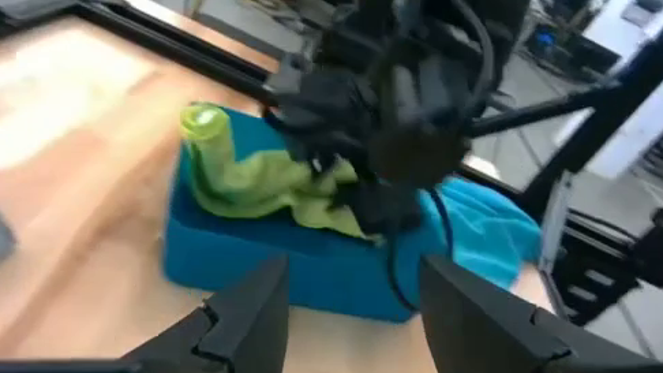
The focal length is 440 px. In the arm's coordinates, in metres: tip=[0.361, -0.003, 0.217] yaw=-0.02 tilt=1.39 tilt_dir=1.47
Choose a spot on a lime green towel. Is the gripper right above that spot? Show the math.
Lime green towel: at (258, 181)
Going straight down, the gripper lands: below the image
Gap right in the image ≈ -0.008 m
Gap up in the image ≈ 0.230 m
Image right, in the arm's axes = (cos(yaw), sin(yaw)) = (cos(-0.02), sin(-0.02)) = (1.000, -0.020)
Image up, in the arm's axes = (-sin(yaw), cos(yaw)) = (0.020, 1.000)
Move = gap right * image right + gap up * image up = -0.008 * (1.000, -0.020) + 0.230 * (0.020, 1.000) = (-0.003, 0.230) m
New position = tip + move = (0.361, -0.003) + (-0.003, 0.230) = (0.358, 0.227) m
Distance to move = sqrt((-0.003)^2 + 0.230^2) = 0.230 m
Lined up (within 0.02 m)? 0.230 >= 0.02, so no
